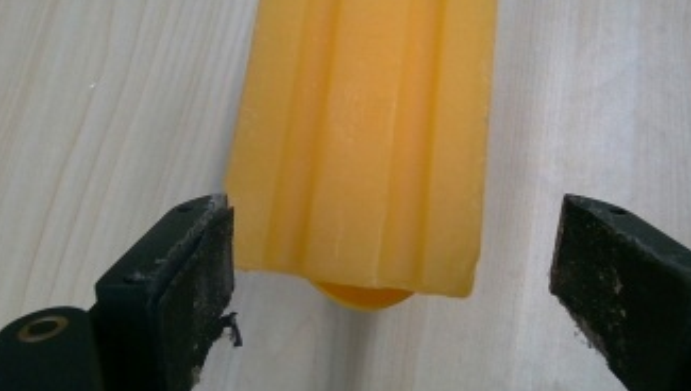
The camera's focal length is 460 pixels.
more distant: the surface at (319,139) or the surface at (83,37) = The surface at (83,37).
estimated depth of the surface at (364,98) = 13 cm.
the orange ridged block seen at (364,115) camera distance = 13 cm.
